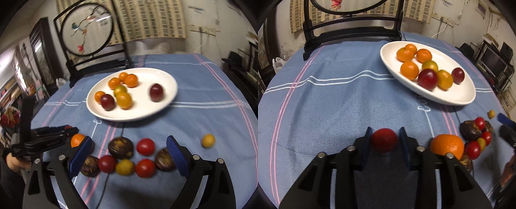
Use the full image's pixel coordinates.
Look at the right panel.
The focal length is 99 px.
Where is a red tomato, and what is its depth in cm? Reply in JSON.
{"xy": [384, 140], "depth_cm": 9.9}
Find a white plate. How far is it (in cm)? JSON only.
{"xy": [459, 96], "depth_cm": 17.8}
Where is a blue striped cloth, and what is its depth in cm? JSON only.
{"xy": [322, 99], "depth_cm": 14.2}
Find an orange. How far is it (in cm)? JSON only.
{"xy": [447, 146], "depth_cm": 8.4}
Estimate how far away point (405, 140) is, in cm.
9.2
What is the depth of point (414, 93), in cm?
17.1
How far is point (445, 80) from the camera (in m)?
0.163
